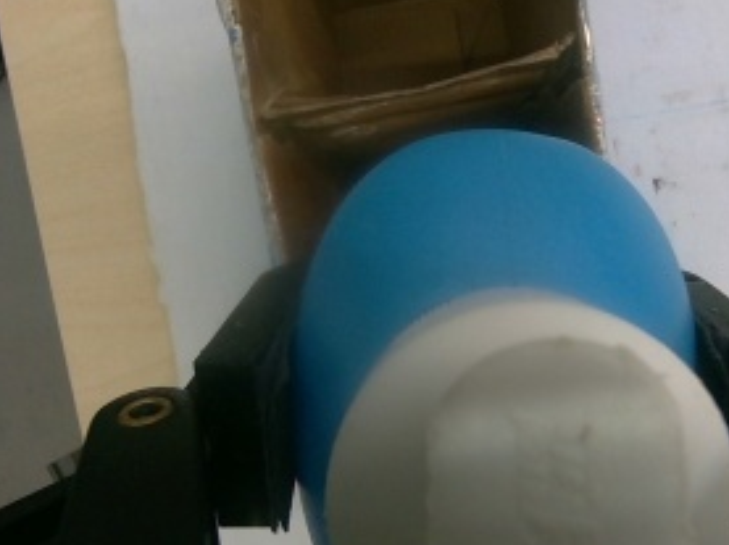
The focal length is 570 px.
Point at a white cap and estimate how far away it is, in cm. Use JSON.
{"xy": [535, 459], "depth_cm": 5.6}
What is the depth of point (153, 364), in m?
0.374
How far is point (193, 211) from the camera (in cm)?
35.5
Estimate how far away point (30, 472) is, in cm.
109.8
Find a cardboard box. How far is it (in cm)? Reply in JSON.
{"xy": [403, 43], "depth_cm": 33.1}
